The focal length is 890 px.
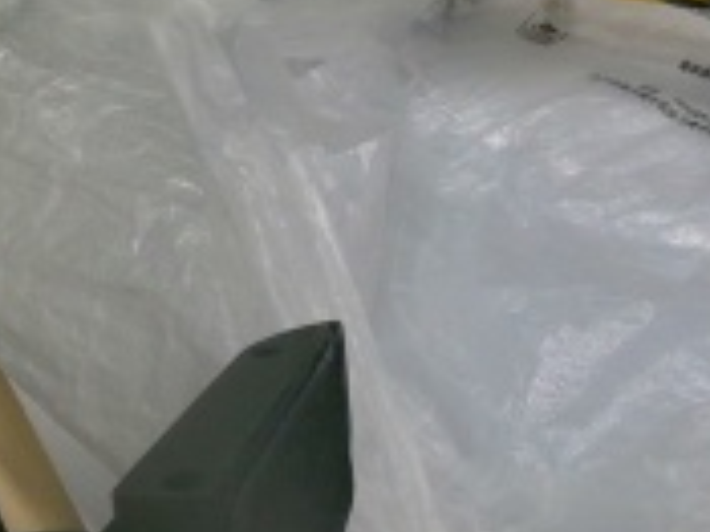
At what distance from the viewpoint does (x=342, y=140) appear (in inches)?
9.55

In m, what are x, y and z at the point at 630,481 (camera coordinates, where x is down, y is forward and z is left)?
(0.040, 0.157, -0.051)

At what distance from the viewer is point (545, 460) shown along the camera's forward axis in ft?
0.541

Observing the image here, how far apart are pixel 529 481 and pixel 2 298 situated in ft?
0.462

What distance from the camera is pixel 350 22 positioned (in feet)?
0.887

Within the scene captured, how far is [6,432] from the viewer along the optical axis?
247 mm

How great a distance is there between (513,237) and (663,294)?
0.134ft

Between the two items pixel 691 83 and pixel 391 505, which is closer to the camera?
pixel 391 505

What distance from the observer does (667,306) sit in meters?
0.180

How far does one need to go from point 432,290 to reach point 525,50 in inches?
3.35

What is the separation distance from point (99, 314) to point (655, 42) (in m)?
0.157

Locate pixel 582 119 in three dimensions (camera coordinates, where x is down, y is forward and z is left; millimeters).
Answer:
(-40, 233, -61)

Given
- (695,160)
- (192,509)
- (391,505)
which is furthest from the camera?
(695,160)

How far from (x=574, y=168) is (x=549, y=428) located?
7.9 cm

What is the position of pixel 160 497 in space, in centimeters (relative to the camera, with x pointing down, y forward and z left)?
(1.8, 7.3, 1.5)

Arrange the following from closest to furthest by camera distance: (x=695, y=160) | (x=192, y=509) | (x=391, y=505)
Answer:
(x=192, y=509)
(x=391, y=505)
(x=695, y=160)

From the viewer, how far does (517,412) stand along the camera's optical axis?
0.571 ft

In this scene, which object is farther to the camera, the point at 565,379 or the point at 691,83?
the point at 691,83

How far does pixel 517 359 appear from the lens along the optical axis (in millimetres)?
184

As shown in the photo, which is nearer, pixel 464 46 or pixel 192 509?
pixel 192 509

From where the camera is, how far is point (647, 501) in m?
0.154

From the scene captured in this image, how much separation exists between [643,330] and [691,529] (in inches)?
1.82

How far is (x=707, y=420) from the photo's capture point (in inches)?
6.28
